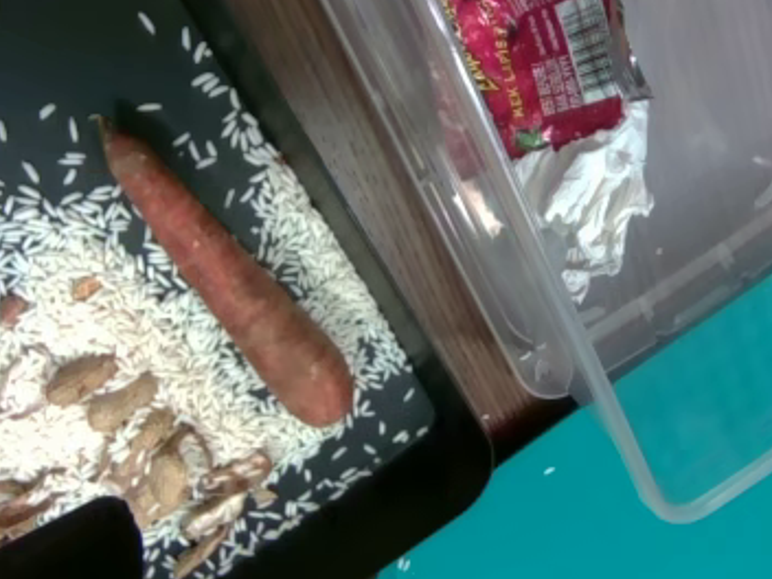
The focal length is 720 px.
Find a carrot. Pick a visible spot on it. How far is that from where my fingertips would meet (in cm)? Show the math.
Where the fingertips would meet: at (475, 538), depth ≈ 9.5 cm
Carrot: at (284, 341), depth ≈ 24.4 cm
Forward = object depth - fingertip depth = 24.4 - 9.5 = 14.9 cm
Right of the fingertips ≈ -6.7 cm
Down from the fingertips ≈ -1.5 cm
Straight-line distance = √(forward² + right² + down²) = √(14.9² + (-6.7)² + (-1.5)²) = 16.4 cm
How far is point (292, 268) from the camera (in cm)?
26.1
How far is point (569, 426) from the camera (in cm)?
34.0
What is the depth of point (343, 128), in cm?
25.4
